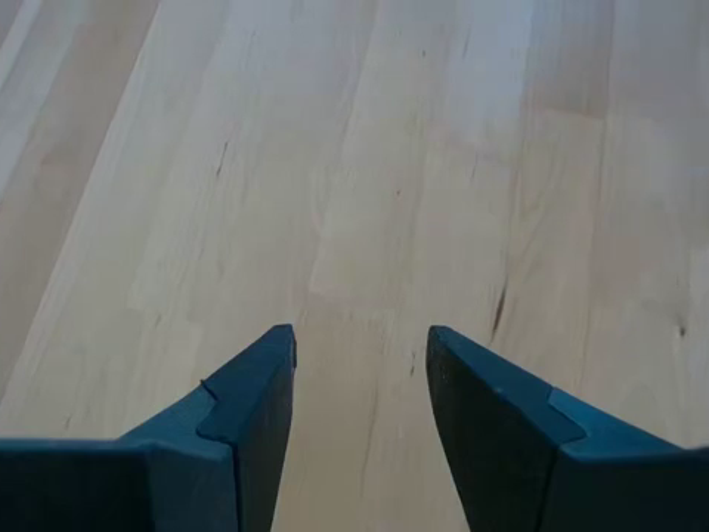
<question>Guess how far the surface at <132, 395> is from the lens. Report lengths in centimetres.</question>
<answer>23.2cm</answer>
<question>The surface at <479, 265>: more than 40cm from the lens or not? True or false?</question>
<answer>false</answer>
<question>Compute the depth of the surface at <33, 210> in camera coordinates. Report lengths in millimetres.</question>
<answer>260mm</answer>
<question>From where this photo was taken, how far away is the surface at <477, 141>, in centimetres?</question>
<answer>28.1cm</answer>
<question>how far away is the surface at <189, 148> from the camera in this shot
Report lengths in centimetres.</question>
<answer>27.4cm</answer>
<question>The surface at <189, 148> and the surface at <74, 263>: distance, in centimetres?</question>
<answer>9.2cm</answer>
